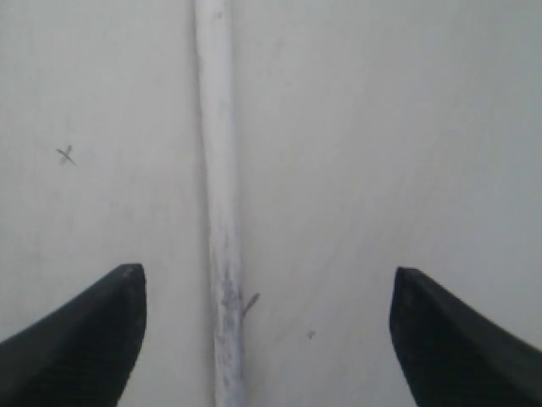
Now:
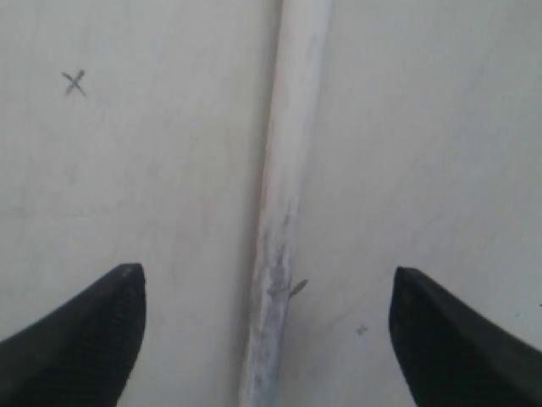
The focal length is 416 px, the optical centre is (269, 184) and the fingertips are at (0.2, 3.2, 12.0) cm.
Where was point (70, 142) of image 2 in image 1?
[66, 199]
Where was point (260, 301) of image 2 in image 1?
[217, 311]
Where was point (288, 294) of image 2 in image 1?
[241, 305]
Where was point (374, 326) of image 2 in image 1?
[322, 331]
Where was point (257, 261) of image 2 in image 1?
[211, 278]
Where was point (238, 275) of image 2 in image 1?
[201, 293]
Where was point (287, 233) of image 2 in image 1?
[229, 252]
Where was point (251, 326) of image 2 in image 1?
[215, 335]
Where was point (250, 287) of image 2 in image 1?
[211, 302]
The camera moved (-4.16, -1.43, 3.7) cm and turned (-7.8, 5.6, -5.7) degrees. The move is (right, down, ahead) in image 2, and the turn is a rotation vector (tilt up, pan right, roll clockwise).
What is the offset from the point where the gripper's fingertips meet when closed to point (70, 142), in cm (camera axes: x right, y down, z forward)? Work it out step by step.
Match in image 1: (66, 199)
Lens distortion: small
Corrected for the turn = (66, 199) rotated by (7.8, -5.6, 5.7) degrees = (13, 118)
Parallax in x = 13 - 70 = -57 px
Pixels from centre = 13 - 269 = -256 px
Depth = (focal length · move right - pixels from centre · move ahead) / parallax = (416 · (-4.16) - (-256) · 3.7) / (-57) = (-1730.56 - (-947.2)) / (-57) = -783.36 / (-57) = 13.7 cm
Right of the camera = (x - centre x) · depth / focal length = (70 - 269) · 13.7 / 416 = -6.6 cm
Down from the camera = (y - centre y) · depth / focal length = (142 - 184) · 13.7 / 416 = -1.4 cm
From the fingertips = (right, down, depth) - fingertips = (-6.6, -1.4, 13.7) - (0.2, 3.2, 12.0) = (-6.8, -4.6, 1.7) cm
Would closing now pinch that exact spot? no
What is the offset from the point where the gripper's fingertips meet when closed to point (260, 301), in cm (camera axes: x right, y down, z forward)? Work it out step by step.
Match in image 1: (217, 311)
Lens distortion: small
Corrected for the turn = (217, 311) rotated by (7.8, -5.6, 5.7) degrees = (168, 245)
Parallax in x = 168 - 260 = -92 px
Pixels from centre = 168 - 269 = -101 px
Depth = (focal length · move right - pixels from centre · move ahead) / parallax = (416 · (-4.16) - (-101) · 3.7) / (-92) = (-1730.56 - (-373.7)) / (-92) = -1356.86 / (-92) = 14.7 cm
Right of the camera = (x - centre x) · depth / focal length = (260 - 269) · 14.7 / 416 = -0.3 cm
Down from the camera = (y - centre y) · depth / focal length = (301 - 184) · 14.7 / 416 = 4.1 cm
From the fingertips = (right, down, depth) - fingertips = (-0.3, 4.1, 14.7) - (0.2, 3.2, 12.0) = (-0.5, 0.9, 2.7) cm
Would closing now pinch that exact spot? no
